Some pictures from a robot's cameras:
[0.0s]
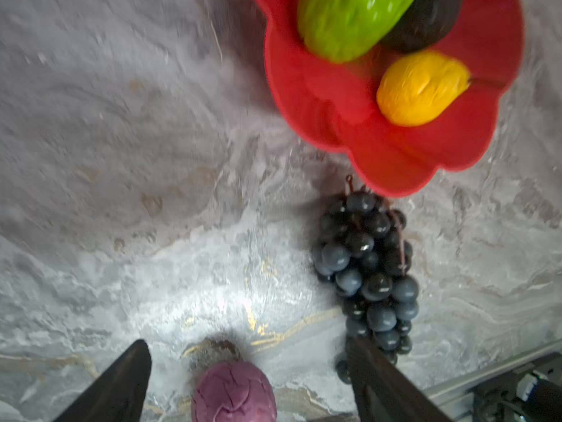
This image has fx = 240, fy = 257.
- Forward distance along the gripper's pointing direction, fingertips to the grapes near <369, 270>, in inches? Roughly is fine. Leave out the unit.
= 3
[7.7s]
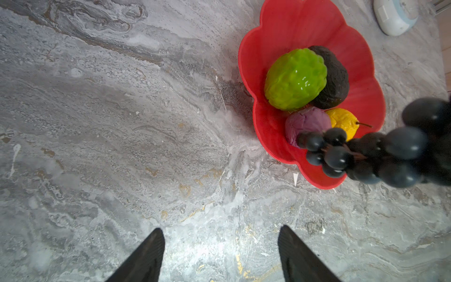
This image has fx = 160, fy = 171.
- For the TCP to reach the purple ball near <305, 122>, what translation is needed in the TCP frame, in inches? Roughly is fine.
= 4 to the right / 1 up / 5 forward
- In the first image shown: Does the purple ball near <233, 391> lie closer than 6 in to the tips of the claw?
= yes
